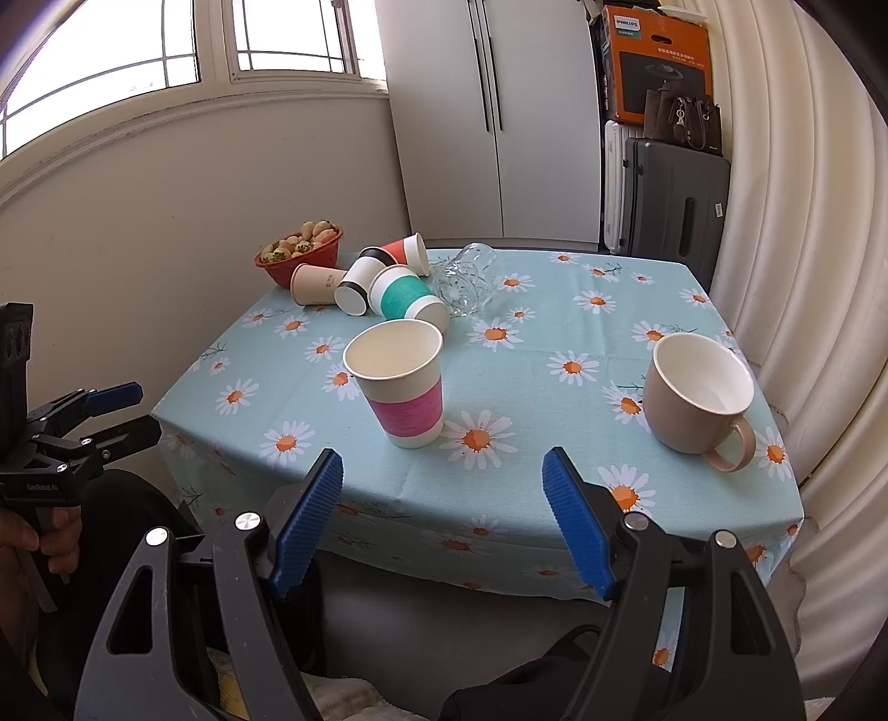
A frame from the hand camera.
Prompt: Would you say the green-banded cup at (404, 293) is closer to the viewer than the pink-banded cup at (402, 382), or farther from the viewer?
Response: Farther.

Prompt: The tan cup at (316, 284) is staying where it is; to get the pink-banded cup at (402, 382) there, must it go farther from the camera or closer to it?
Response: Farther.

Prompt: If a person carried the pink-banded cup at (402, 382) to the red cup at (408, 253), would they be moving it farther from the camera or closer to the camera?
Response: Farther.

